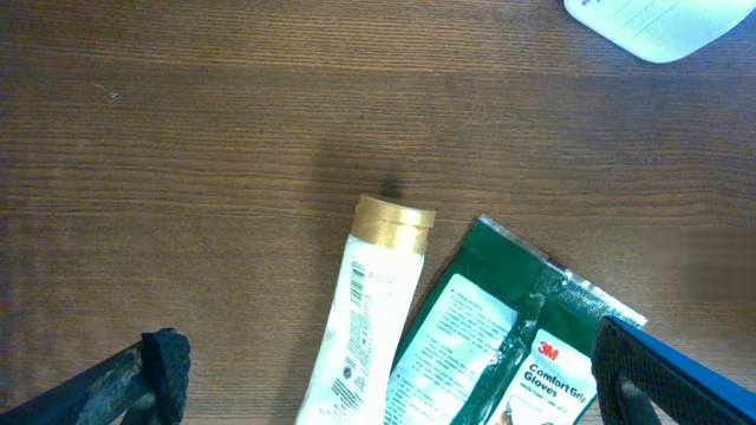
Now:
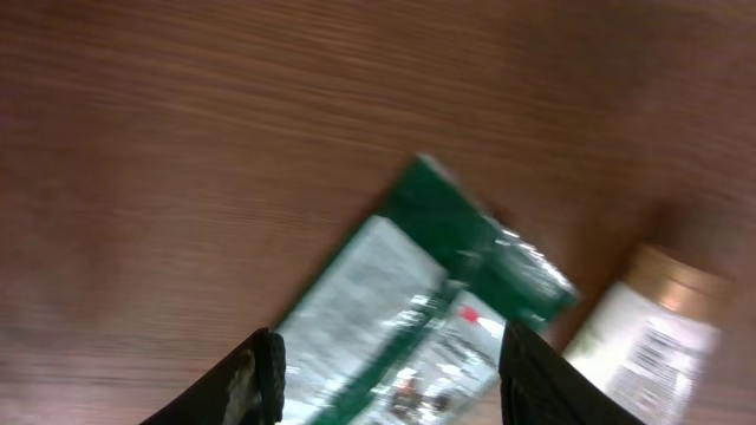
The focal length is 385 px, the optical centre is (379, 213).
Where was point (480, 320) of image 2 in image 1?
[559, 355]
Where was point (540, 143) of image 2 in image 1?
[579, 196]
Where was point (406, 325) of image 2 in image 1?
[494, 365]
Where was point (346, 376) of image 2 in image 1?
[450, 416]
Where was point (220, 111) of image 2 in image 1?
[325, 210]
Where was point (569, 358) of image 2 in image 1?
hidden
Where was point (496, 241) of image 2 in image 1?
[559, 283]
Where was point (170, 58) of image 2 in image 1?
[287, 178]
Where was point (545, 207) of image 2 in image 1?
[595, 247]
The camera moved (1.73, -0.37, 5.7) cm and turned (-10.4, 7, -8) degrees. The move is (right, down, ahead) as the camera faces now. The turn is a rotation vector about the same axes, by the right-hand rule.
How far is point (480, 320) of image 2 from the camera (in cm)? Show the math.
Match in image 1: (559, 355)
Lens distortion: small
Without the rotation = (559, 355) rotated by (10.4, -7, 8) degrees = (483, 294)
Shift in y = 294 − 320 = -26 px
Pixels from centre = 294 − 213 = 81 px
Depth = (focal length × move down − pixels from centre × move ahead) ÷ shift = (385 × (-0.37) − 81 × 5.7) ÷ (-26) = (-142.45 − 461.7) ÷ (-26) = -604.15 ÷ (-26) = 23.2 cm
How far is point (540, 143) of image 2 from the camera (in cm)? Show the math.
Match in image 1: (579, 196)
Lens distortion: small
Without the rotation = (579, 196) rotated by (10.4, -7, 8) degrees = (531, 152)
Shift in x = 531 − 540 = -9 px, too small to triangulate
Estimated depth ≈ 22.5 cm
